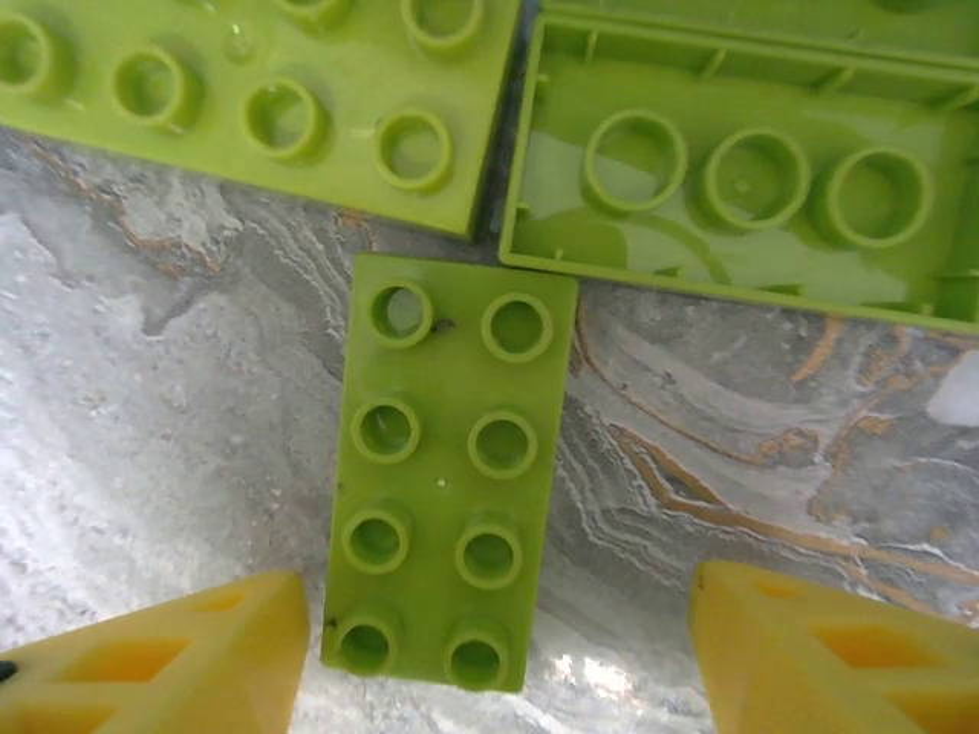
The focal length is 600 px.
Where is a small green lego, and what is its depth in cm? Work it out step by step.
Pixel: (456, 347)
Endpoints: (420, 678), (467, 265)
Size in the image = sqrt((467 - 420)^2 + (678 - 265)^2) = 416 px
Real size ≈ 6.2 cm
Depth = focal length * real size / size in the image = 600 * 6.2 / 416 = 8.9 cm
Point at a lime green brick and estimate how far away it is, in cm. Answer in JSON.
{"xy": [348, 103], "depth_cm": 7.2}
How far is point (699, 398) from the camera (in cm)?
9.3
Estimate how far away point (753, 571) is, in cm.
8.5
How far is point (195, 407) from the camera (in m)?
0.097
